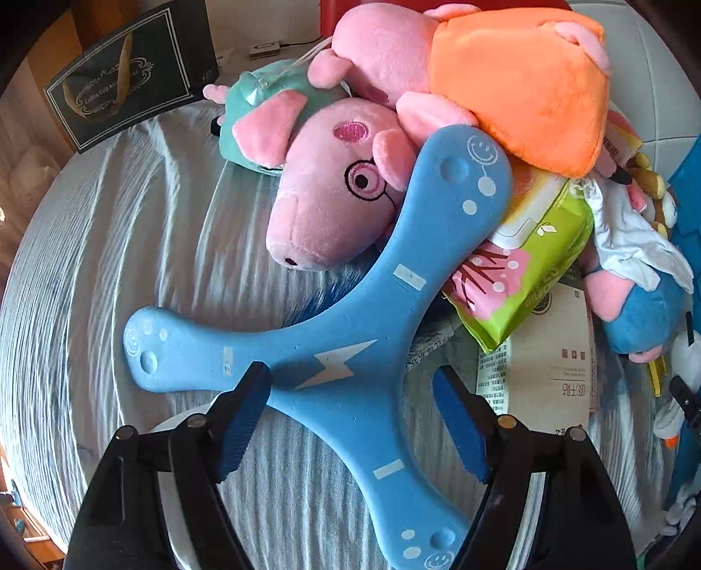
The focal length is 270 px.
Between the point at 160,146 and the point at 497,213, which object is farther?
the point at 160,146

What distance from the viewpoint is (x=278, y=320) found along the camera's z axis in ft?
0.489

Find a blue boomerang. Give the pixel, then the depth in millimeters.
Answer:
(333,351), 110 millimeters

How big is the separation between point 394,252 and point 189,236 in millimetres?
143

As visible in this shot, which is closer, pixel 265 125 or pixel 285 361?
pixel 285 361

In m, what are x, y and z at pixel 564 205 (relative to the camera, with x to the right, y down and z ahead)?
(0.118, -0.050, 0.106)

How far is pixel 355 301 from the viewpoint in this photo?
113 mm

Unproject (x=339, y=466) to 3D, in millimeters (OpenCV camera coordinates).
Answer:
(-5, 89, 122)

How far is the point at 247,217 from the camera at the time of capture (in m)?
0.175

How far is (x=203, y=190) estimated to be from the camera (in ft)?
0.592

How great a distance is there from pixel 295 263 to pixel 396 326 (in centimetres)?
6.4

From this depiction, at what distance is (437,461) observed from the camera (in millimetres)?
123

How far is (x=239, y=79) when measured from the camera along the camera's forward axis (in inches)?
5.44

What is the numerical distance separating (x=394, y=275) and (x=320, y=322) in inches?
1.47

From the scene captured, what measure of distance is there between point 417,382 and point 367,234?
0.085 meters

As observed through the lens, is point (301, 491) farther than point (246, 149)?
No

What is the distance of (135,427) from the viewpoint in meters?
0.115

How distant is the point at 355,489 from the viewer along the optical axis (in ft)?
0.384
